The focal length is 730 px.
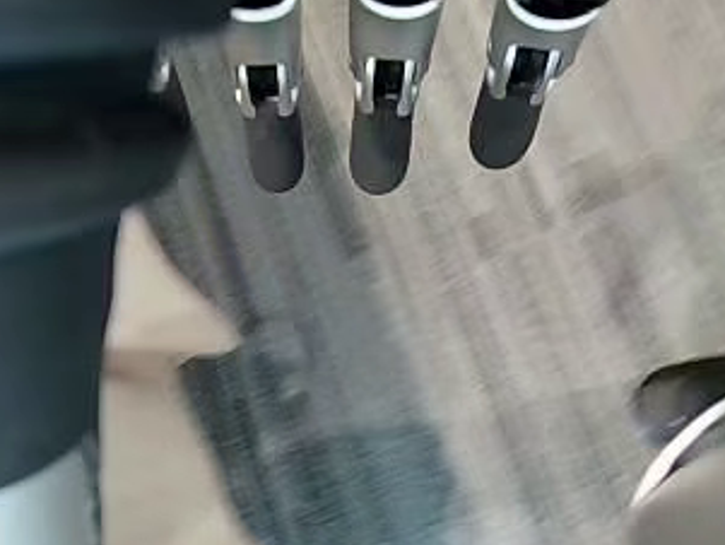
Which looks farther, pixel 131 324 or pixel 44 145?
pixel 131 324

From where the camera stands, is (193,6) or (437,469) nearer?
(193,6)

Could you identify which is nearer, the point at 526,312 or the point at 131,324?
the point at 131,324

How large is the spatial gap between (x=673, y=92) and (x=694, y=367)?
0.724ft

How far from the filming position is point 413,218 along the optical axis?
64.5cm

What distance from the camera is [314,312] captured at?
0.66m

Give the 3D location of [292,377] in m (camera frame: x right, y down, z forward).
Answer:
(-0.064, 0.096, 0.651)

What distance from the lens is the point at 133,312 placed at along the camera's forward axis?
350mm

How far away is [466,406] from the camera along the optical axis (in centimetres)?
59.6

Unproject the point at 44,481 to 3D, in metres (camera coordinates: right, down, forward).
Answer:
(-0.027, 0.017, 0.058)

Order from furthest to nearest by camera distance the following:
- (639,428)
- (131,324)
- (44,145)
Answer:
(639,428)
(131,324)
(44,145)

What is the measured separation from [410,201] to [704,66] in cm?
24.6

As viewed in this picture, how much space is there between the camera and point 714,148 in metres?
0.58

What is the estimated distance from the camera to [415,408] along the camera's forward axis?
1.998ft

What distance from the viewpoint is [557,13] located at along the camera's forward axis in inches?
5.21

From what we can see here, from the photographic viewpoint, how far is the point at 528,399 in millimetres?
581

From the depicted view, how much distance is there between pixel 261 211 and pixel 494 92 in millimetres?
547

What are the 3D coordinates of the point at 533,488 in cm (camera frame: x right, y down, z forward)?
(13.5, 17.1, 56.5)

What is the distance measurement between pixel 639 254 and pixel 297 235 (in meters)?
0.29

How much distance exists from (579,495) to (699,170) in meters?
0.26

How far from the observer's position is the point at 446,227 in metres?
0.63

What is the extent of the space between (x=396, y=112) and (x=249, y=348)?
0.52 meters

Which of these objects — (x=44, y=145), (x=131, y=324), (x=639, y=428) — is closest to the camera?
(x=44, y=145)
